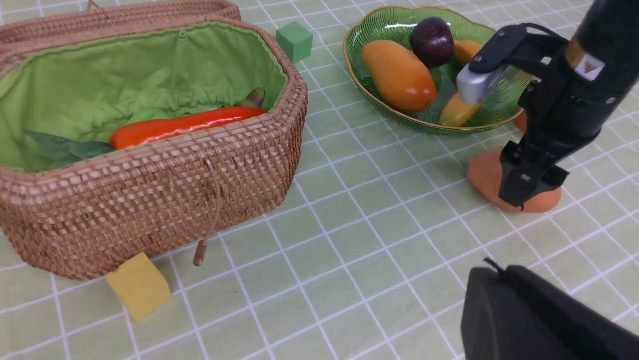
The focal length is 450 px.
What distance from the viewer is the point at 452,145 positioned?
22.39 inches

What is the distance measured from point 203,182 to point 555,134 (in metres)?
0.286

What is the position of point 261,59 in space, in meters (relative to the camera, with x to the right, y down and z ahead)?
(-0.059, -0.120, 0.429)

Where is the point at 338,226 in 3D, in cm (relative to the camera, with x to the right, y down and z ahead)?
(1.5, 4.3, 46.4)

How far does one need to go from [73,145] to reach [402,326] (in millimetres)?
319

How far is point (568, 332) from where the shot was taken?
0.088 meters

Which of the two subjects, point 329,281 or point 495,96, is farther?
point 495,96

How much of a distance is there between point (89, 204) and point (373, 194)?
0.938 feet

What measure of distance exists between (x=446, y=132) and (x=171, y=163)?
0.342 meters

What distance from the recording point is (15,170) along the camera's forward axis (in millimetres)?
297

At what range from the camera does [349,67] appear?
1.810 ft

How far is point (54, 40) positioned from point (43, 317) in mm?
232

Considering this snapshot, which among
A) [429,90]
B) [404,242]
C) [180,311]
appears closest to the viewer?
[180,311]

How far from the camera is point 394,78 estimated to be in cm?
54.3

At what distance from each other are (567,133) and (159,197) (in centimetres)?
32.6

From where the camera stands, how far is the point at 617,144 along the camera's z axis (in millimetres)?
615

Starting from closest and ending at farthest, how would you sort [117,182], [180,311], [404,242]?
[117,182]
[180,311]
[404,242]

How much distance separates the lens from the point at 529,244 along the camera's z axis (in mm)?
489

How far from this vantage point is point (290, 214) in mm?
466

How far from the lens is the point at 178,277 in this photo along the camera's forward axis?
40.1cm

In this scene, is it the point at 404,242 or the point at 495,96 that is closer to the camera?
the point at 404,242

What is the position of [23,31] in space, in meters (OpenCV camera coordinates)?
(-0.321, -0.165, 0.483)

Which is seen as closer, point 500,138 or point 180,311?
point 180,311
